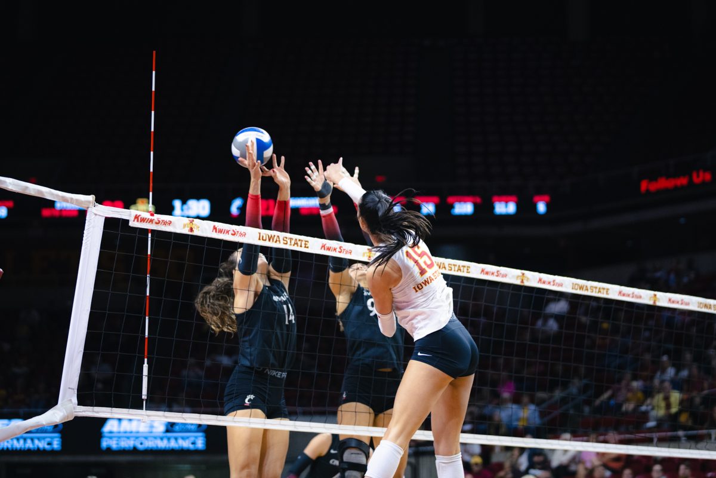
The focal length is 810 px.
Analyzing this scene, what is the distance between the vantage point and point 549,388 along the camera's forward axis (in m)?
14.8

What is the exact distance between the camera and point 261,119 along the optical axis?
77.4 feet

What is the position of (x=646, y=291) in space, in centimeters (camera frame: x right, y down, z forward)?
(250, 45, 704)

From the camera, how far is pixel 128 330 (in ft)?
66.5

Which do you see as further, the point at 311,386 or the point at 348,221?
the point at 348,221

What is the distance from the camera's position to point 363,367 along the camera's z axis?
19.8 ft

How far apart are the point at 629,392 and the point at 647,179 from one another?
267 inches

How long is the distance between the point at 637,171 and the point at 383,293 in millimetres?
14881

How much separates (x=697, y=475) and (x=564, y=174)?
11499 mm

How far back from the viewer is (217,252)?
69.4 ft

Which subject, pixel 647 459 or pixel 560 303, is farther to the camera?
pixel 560 303

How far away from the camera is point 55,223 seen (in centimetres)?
1934

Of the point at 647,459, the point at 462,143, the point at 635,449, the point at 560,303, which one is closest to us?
the point at 635,449

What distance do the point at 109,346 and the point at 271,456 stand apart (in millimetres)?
14721

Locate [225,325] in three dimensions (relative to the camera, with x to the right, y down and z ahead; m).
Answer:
(-0.97, 0.63, 5.93)

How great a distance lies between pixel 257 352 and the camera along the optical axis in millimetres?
5539

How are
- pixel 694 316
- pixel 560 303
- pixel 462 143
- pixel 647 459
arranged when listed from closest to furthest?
1. pixel 647 459
2. pixel 694 316
3. pixel 560 303
4. pixel 462 143

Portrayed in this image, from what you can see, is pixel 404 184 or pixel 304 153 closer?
pixel 404 184

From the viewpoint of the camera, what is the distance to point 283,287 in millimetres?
5887

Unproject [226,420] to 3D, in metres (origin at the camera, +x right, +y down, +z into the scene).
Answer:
(-0.86, 1.19, 5.32)

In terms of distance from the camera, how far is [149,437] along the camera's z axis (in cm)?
1235

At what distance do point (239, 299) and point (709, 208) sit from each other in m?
14.0

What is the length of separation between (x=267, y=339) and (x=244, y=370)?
27 centimetres
